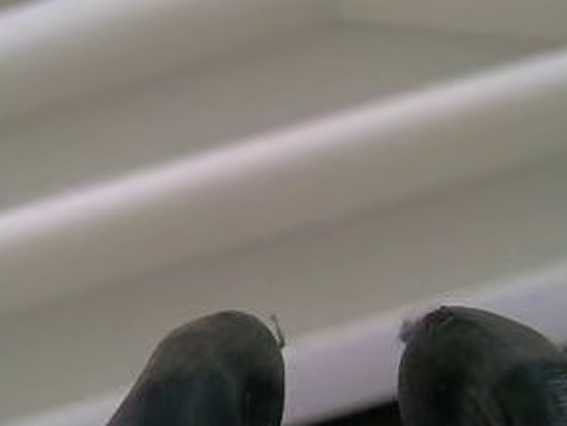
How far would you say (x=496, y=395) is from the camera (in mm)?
69

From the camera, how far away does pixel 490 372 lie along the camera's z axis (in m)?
0.073

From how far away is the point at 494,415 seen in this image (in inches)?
2.70

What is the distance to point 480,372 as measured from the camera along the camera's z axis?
74 mm

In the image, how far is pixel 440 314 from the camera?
92mm

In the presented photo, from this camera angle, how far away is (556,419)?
63mm
